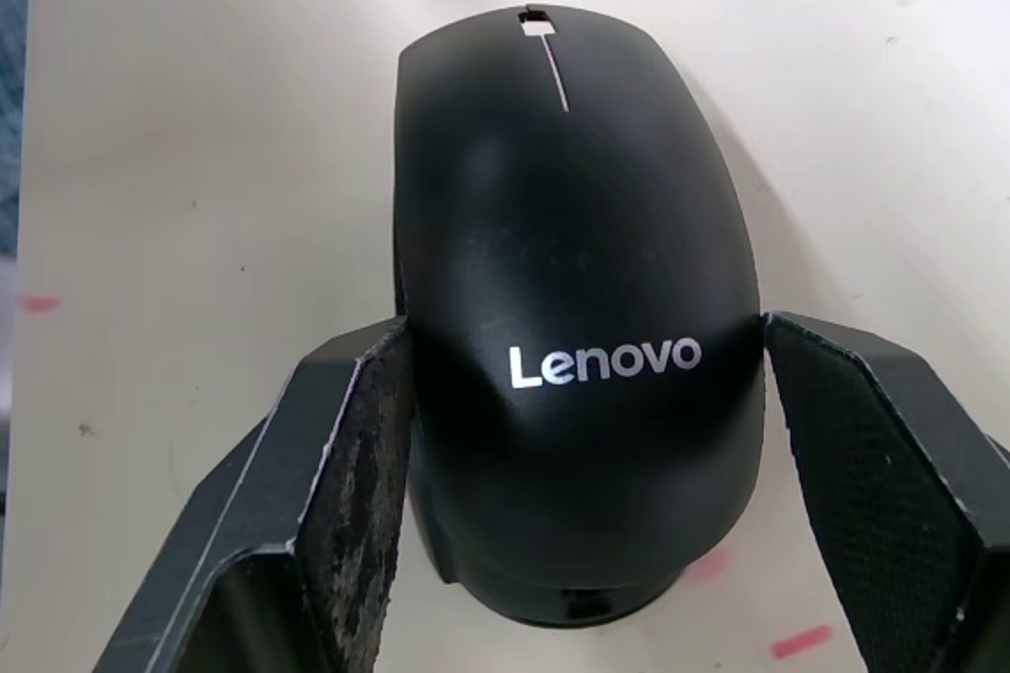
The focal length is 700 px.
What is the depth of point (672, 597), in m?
0.123
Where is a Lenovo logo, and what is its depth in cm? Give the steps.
Position in the image: (562, 369)
Edge pixels: (511, 368), (700, 358)
Size in pixels = √((700 - 511)² + (368 - 358)²) = 189 px
True size ≈ 2.7 cm
Depth = focal length · true size / size in pixels = 700 · 2.7 / 189 = 10.0 cm
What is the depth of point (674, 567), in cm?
10.9
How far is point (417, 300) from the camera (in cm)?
10.8
